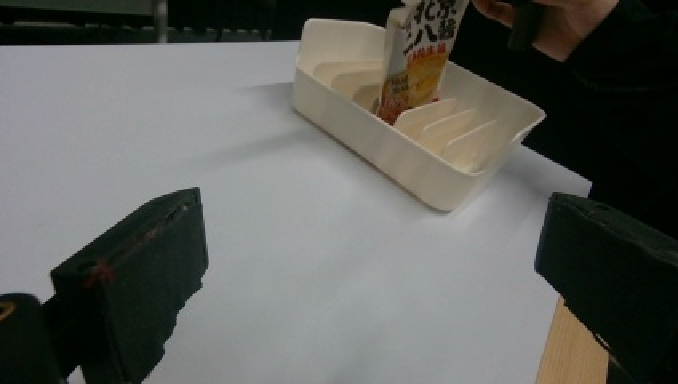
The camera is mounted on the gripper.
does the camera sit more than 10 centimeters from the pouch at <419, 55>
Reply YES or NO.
YES
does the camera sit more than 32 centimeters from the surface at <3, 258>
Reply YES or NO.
NO
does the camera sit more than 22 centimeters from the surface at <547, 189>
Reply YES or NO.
YES
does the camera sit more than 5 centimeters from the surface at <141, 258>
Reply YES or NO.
YES
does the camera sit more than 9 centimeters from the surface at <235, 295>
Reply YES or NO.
YES
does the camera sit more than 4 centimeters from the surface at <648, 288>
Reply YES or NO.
YES
